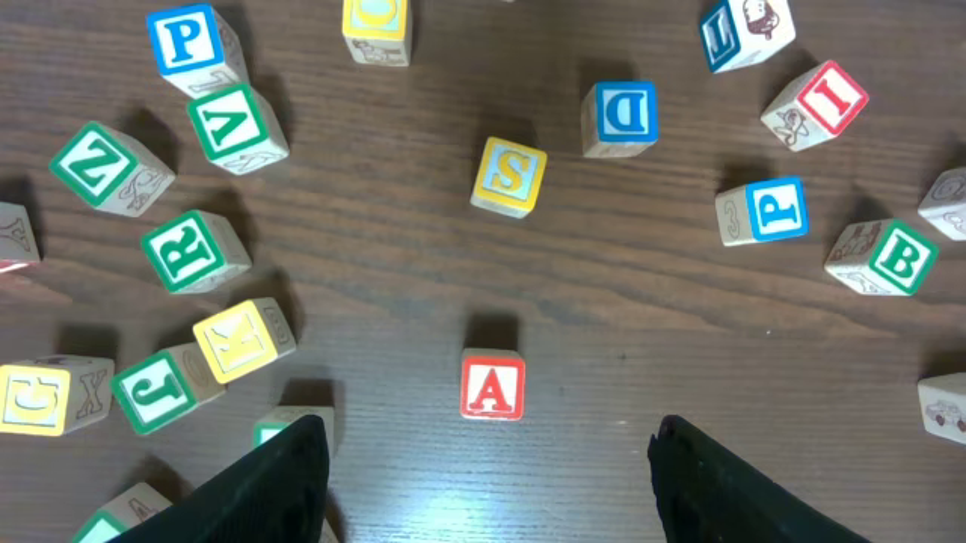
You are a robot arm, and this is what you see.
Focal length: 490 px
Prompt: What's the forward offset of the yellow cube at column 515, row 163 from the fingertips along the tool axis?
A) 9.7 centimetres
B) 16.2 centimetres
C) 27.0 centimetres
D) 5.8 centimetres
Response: B

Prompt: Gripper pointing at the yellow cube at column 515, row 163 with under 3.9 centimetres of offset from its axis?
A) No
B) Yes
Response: B

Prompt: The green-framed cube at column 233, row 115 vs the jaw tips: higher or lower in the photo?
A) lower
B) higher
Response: B

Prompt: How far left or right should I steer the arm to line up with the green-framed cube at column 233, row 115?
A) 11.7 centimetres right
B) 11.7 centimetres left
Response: B

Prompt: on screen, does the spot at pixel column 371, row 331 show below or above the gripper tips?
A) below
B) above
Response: B

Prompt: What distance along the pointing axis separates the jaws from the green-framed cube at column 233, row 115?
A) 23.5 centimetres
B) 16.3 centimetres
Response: B

